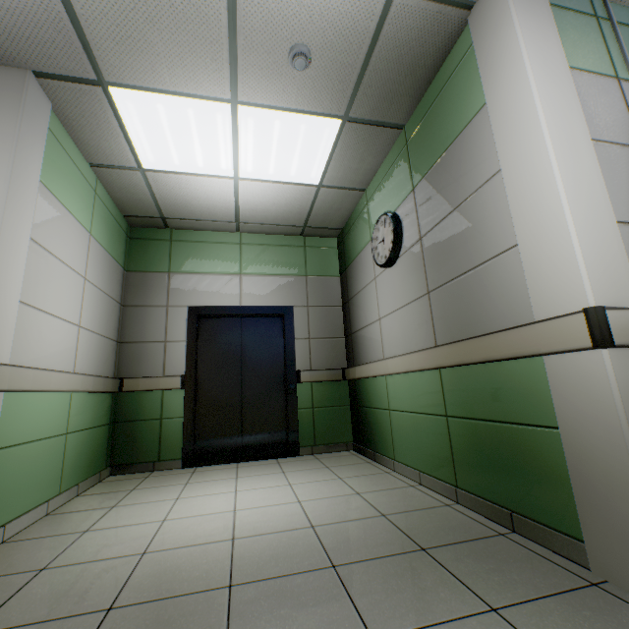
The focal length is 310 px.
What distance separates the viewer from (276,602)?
133 centimetres

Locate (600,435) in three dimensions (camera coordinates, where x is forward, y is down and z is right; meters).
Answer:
(1.37, 0.53, 1.25)

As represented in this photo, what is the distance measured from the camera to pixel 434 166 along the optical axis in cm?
258

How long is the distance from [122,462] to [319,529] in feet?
9.95

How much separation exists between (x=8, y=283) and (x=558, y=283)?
331 centimetres

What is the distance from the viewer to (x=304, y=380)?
450cm

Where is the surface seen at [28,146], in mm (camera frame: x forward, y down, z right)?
(2312, -1232, -2107)

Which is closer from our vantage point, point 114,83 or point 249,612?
point 249,612

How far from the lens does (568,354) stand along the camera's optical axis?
1504 millimetres

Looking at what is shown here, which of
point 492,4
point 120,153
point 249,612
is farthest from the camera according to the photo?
point 120,153

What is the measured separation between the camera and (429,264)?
104 inches

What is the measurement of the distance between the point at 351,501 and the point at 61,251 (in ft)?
10.7

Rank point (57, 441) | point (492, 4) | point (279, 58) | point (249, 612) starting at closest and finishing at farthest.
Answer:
point (249, 612) < point (492, 4) < point (279, 58) < point (57, 441)

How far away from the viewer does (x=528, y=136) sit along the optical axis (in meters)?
1.71

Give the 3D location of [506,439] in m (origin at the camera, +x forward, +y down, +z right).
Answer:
(1.89, 0.75, 1.15)

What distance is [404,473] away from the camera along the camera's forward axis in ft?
9.98

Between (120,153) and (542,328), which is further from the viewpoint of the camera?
(120,153)

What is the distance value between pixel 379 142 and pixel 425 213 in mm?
1071

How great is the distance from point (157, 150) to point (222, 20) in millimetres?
1479

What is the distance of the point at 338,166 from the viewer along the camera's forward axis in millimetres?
3543

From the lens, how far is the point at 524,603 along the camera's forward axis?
1.24 m

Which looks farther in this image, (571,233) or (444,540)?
(444,540)

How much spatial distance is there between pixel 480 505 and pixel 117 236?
472 cm
